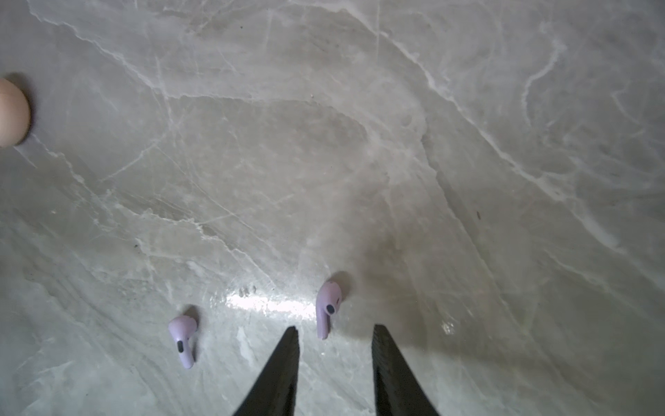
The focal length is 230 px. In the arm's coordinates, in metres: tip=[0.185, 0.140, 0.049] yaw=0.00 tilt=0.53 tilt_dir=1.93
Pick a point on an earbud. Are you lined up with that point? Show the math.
Earbud: pixel (329, 298)
Spot straight below the gripper: (346, 302)
Gap right in the picture ~ -0.009 m
Gap up in the picture ~ 0.005 m
Picture right, in the arm's axes = (cos(yaw), sin(yaw)) = (cos(0.00), sin(0.00)) = (1.000, 0.000)
Picture up, in the arm's axes = (-sin(yaw), cos(yaw)) = (0.000, 1.000)
Move = gap right * picture right + gap up * picture up = -0.009 * (1.000, 0.000) + 0.005 * (0.000, 1.000) = (-0.009, 0.005) m
New position = tip + move = (0.185, 0.140) + (-0.009, 0.005) = (0.176, 0.145) m
Length of the move = sqrt((-0.009)**2 + 0.005**2) = 0.010 m
Lined up (within 0.02 m)? 0.010 < 0.02, so yes
